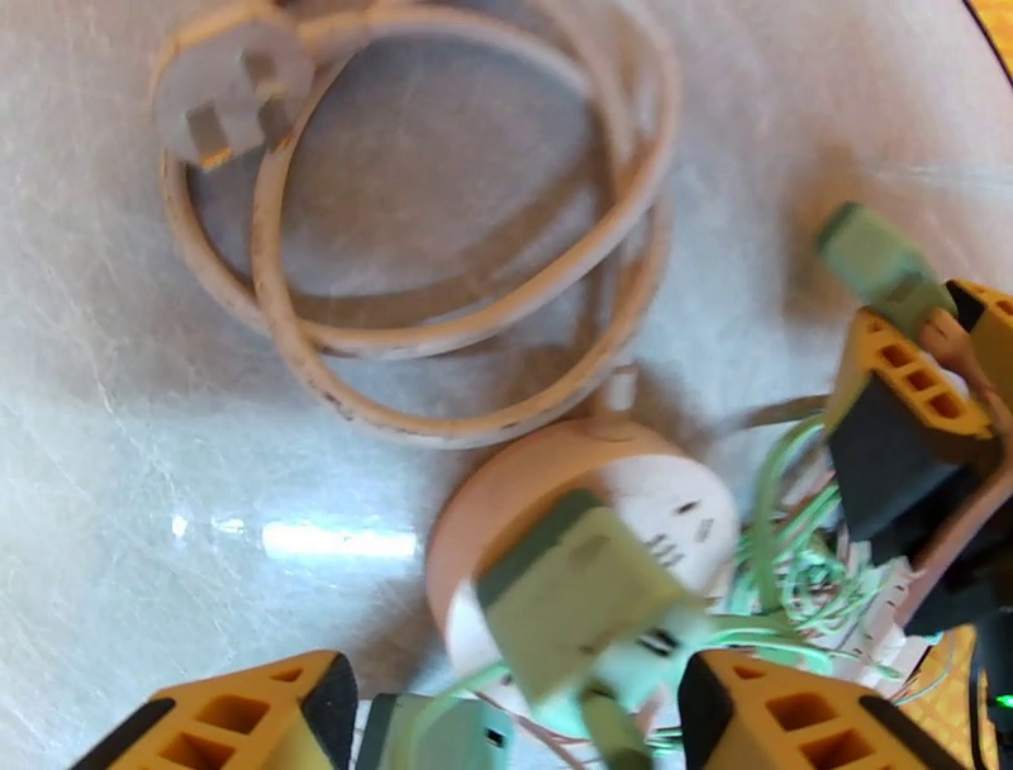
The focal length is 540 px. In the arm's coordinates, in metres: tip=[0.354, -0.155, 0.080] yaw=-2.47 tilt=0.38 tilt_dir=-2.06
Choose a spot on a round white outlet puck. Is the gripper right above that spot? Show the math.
Round white outlet puck: at (671, 508)
Going straight down, the gripper lands at: (432, 500)
Offset right in the picture ~ 0.062 m
Offset up in the picture ~ 0.001 m
Picture right, in the arm's axes = (cos(yaw), sin(yaw)) = (cos(-2.47), sin(-2.47)) = (-0.783, -0.622)
Picture up, in the arm's axes = (-sin(yaw), cos(yaw)) = (0.622, -0.783)
Move = offset right * picture right + offset up * picture up = 0.062 * (-0.783, -0.622) + 0.001 * (0.622, -0.783) = (-0.048, -0.039) m
Goal = tip + move = (0.354, -0.155) + (-0.048, -0.039) = (0.306, -0.194) m
Length of the move = sqrt((-0.048)**2 + (-0.039)**2) = 0.062 m
Lined up (within 0.02 m)? 0.062 >= 0.02, so no
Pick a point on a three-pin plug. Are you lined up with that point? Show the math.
Three-pin plug: at (229, 94)
Going straight down, the gripper lands at: (432, 500)
Offset right in the picture ~ -0.046 m
Offset up in the picture ~ 0.107 m
Picture right, in the arm's axes = (cos(yaw), sin(yaw)) = (cos(-2.47), sin(-2.47)) = (-0.783, -0.622)
Picture up, in the arm's axes = (-sin(yaw), cos(yaw)) = (0.622, -0.783)
Move = offset right * picture right + offset up * picture up = -0.046 * (-0.783, -0.622) + 0.107 * (0.622, -0.783) = (0.103, -0.055) m
Goal = tip + move = (0.354, -0.155) + (0.103, -0.055) = (0.457, -0.210) m
Length of the move = sqrt(0.103**2 + (-0.055)**2) = 0.117 m
Lined up (within 0.02 m)? 0.117 >= 0.02, so no
